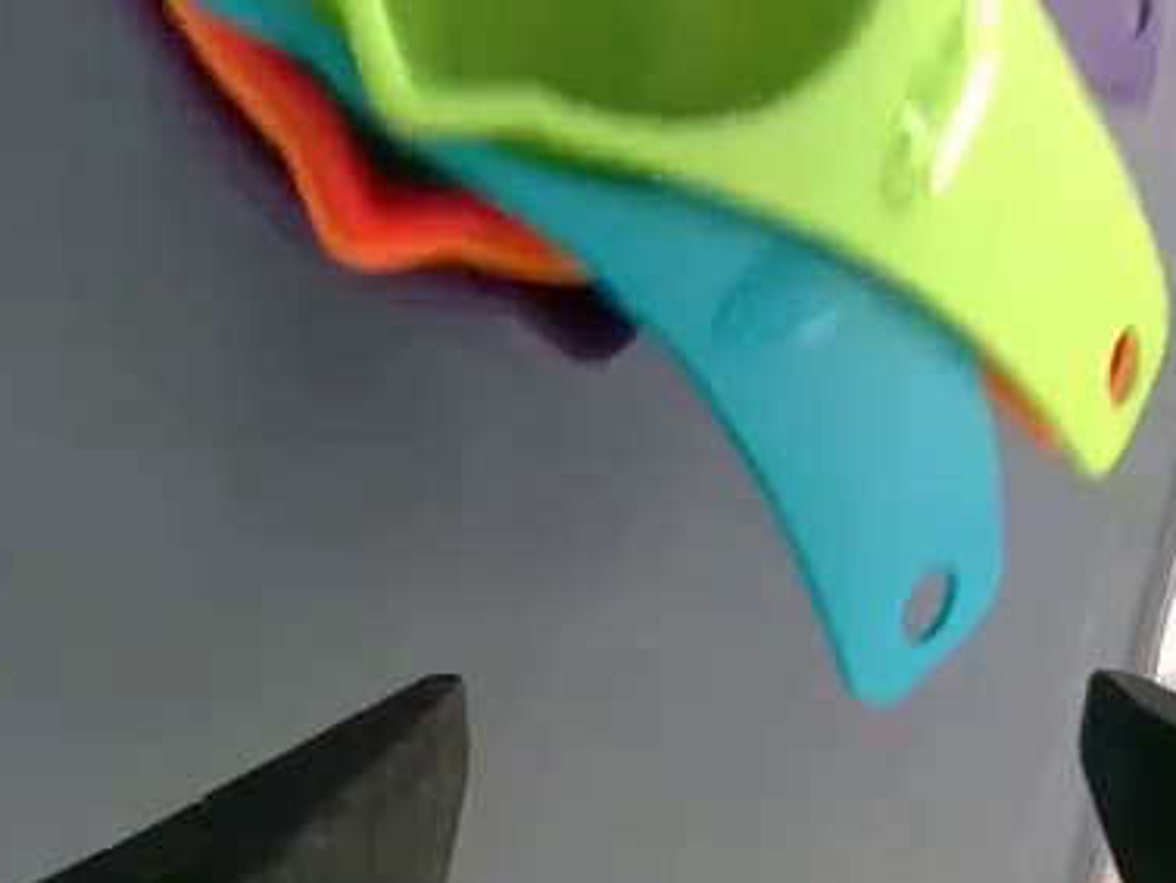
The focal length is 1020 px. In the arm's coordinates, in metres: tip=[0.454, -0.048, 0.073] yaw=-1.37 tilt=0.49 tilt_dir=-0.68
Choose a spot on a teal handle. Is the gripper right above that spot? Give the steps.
Teal handle: pixel (853, 469)
Spot straight below the gripper: (613, 656)
Offset right in the image ≈ 0.006 m
Offset up in the image ≈ 0.028 m
Image right, in the arm's axes = (cos(yaw), sin(yaw)) = (cos(-1.37), sin(-1.37)) = (0.199, -0.980)
Image up, in the arm's axes = (-sin(yaw), cos(yaw)) = (0.980, 0.199)
Move = offset right × image right + offset up × image up = 0.006 × (0.199, -0.980) + 0.028 × (0.980, 0.199) = (0.029, 0.000) m
Target = tip + move = (0.454, -0.048) + (0.029, 0.000) = (0.483, -0.048) m
Length of the move = √(0.029² + 0.000²) = 0.029 m
Lined up (within 0.02 m)? 0.029 ≥ 0.02, so no
